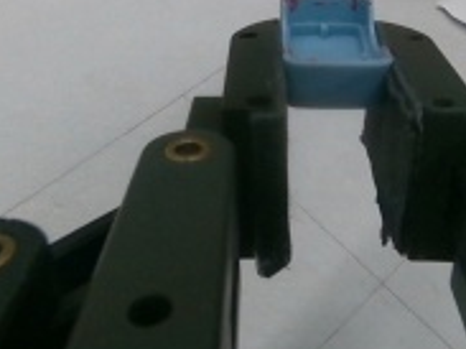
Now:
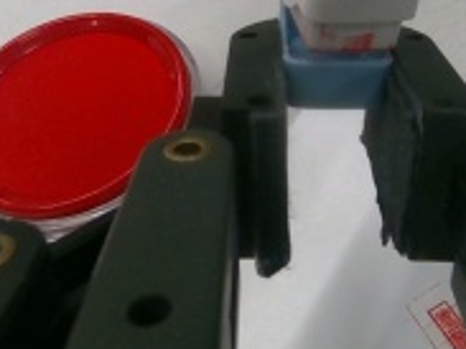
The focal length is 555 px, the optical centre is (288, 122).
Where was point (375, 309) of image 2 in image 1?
out of view
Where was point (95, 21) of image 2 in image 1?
out of view
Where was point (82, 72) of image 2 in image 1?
out of view
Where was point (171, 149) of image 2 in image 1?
on the gripper
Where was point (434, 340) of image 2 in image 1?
out of view
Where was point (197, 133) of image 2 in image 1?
on the gripper
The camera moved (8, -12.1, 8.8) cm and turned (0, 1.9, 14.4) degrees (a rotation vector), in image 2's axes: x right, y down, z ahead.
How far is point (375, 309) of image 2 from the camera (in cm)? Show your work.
Match in image 1: out of view, so can't triangulate
Estimated depth ≈ 14.0 cm
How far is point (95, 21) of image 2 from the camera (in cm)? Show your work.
Match in image 1: out of view, so can't triangulate
Estimated depth ≈ 18.9 cm
